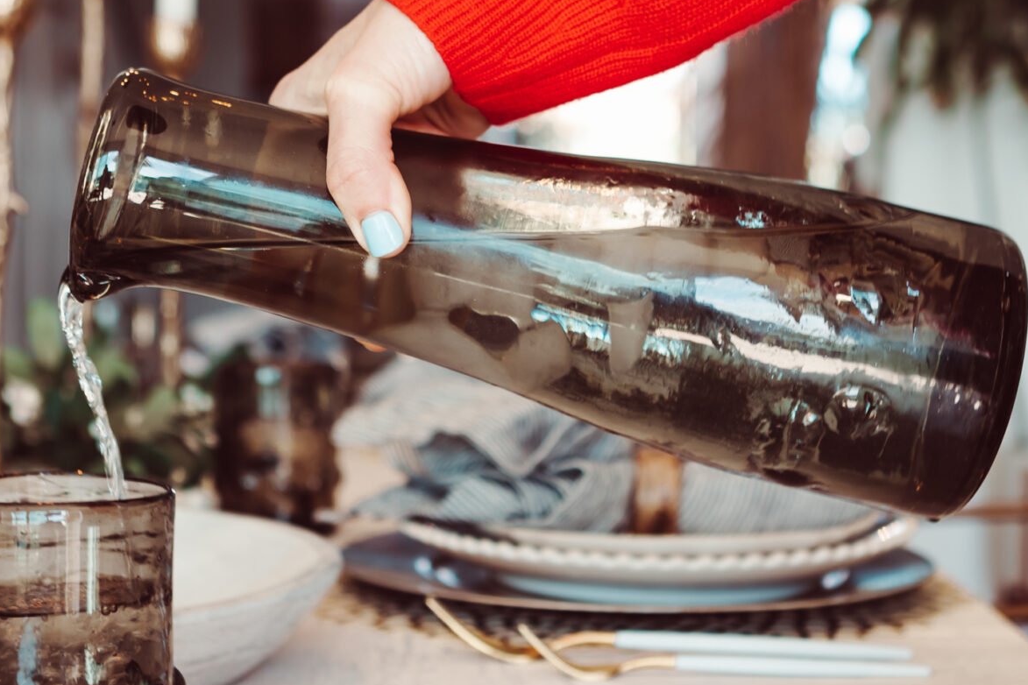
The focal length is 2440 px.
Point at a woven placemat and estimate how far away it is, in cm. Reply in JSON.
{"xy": [559, 620], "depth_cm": 114.0}
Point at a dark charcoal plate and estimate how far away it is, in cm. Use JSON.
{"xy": [617, 598], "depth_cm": 114.1}
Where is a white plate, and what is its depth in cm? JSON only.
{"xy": [663, 564], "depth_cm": 111.2}
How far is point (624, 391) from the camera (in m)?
0.932
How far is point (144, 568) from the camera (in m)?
0.862
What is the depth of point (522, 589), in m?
1.154
